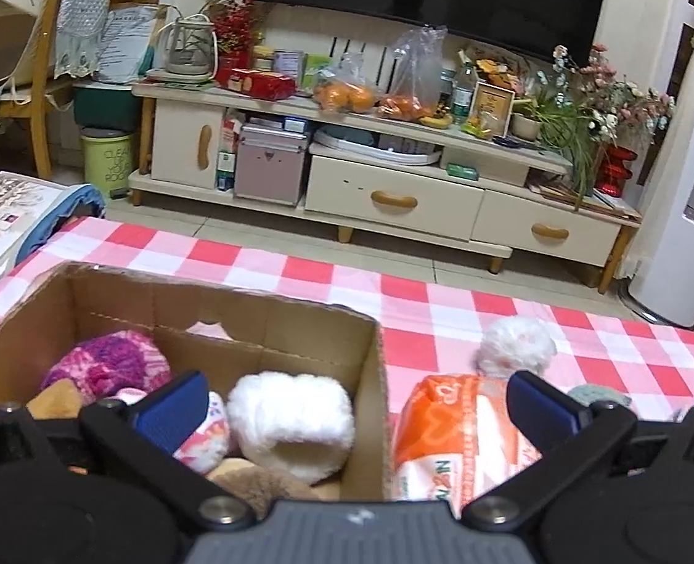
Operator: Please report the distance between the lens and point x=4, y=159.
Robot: 1.48 m
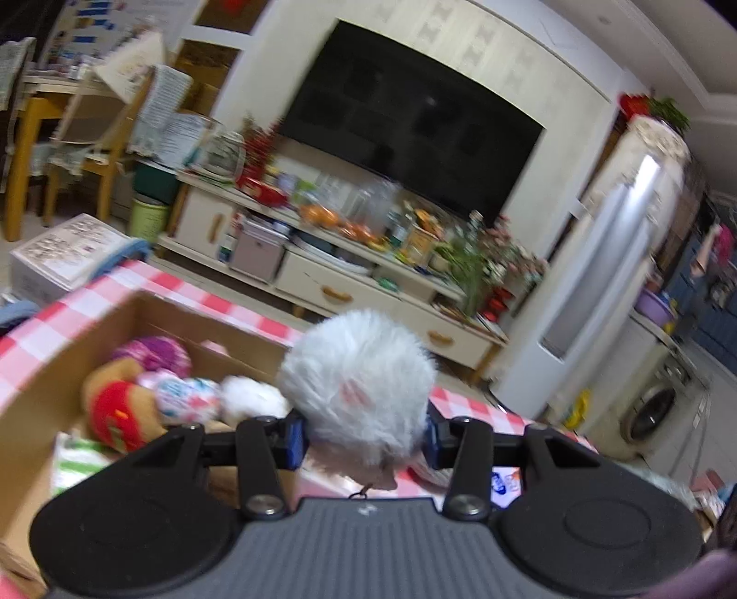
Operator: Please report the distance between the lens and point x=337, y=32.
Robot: 1.17 m
